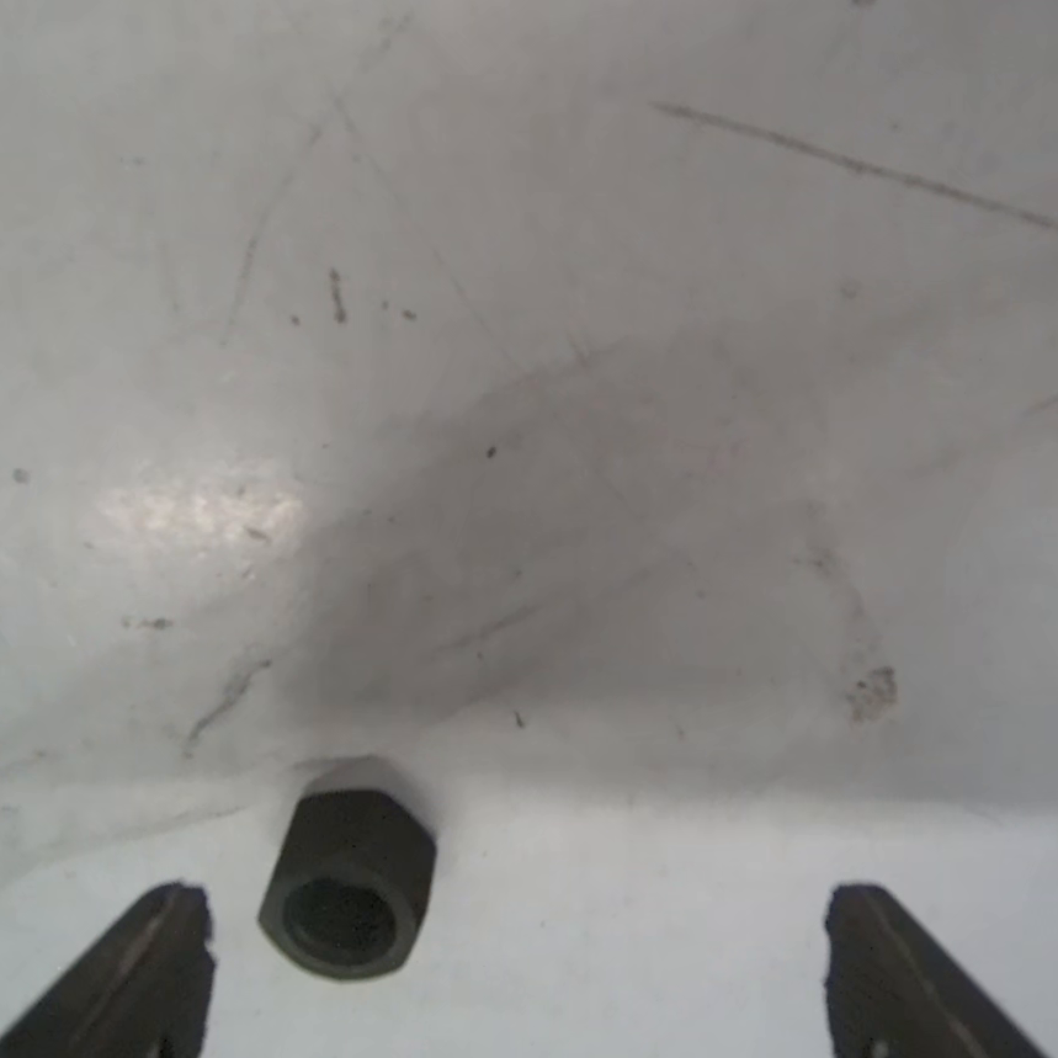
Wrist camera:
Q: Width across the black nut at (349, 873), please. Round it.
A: 2 centimeters
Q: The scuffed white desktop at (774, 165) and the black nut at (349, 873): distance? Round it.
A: 9 centimeters
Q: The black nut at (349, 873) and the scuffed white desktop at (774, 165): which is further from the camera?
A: the black nut
